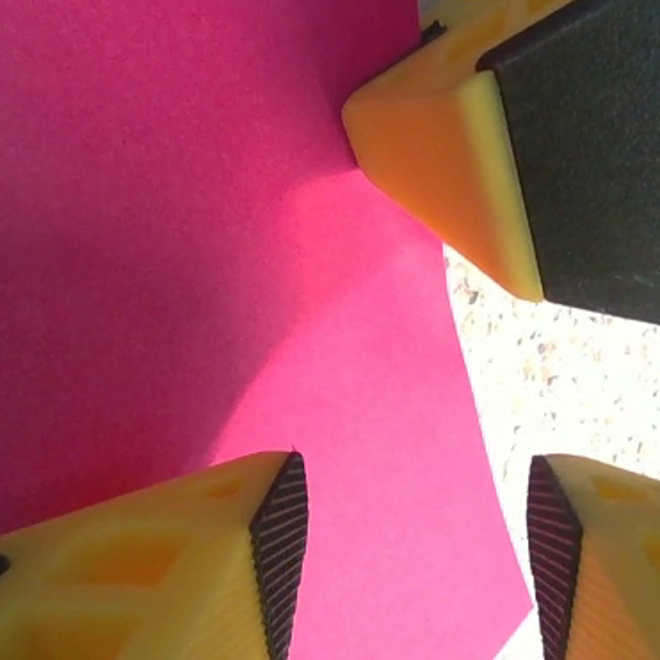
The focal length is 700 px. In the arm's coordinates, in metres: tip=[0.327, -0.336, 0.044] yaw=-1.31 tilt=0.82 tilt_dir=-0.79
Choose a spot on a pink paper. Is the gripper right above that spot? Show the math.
Pink paper: pixel (128, 269)
Spot straight below the gripper: (289, 422)
Gap right in the picture ≈ -0.026 m
Gap up in the picture ≈ 0.029 m
Picture right, in the arm's axes = (cos(yaw), sin(yaw)) = (cos(-1.31), sin(-1.31)) = (0.258, -0.966)
Picture up, in the arm's axes = (-sin(yaw), cos(yaw)) = (0.966, 0.258)
Move = gap right × picture right + gap up × picture up = -0.026 × (0.258, -0.966) + 0.029 × (0.966, 0.258) = (0.021, 0.033) m
Goal = tip + move = (0.327, -0.336) + (0.021, 0.033) = (0.348, -0.303) m
Distance to move = √(0.021² + 0.033²) = 0.039 m
Lined up (within 0.02 m)? 0.039 ≥ 0.02, so no
